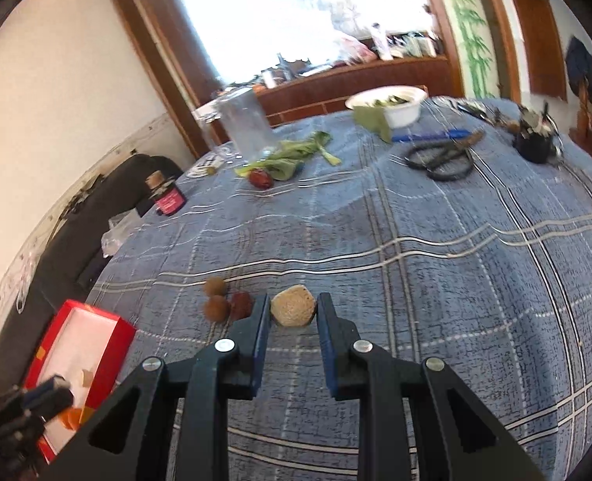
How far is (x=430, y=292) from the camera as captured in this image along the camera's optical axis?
148 millimetres

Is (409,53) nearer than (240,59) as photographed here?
Yes

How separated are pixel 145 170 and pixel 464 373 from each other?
144.1 cm

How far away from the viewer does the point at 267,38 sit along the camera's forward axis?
2.878 ft

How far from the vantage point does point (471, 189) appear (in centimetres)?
20.3

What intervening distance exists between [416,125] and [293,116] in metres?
0.669

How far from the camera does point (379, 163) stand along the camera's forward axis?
288 mm

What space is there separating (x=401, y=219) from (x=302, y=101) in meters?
0.828

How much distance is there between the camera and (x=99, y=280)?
1.168 feet

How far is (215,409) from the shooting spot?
0.160 feet

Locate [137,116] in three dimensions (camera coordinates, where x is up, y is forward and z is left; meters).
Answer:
(0.824, 1.179, 1.041)

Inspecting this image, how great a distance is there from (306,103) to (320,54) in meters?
0.277

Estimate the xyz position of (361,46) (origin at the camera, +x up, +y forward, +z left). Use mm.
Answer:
(698, 632, -240)

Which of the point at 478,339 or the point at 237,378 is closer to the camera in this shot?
the point at 237,378

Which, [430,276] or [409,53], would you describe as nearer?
[430,276]

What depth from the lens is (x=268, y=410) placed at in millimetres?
131

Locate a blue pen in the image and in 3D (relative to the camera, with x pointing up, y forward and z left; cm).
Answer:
[431, 135], at (15.8, 29.7, -20.5)

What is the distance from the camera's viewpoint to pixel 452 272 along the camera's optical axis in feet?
0.504

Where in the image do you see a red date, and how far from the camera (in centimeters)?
(240, 304), 19.5 centimeters
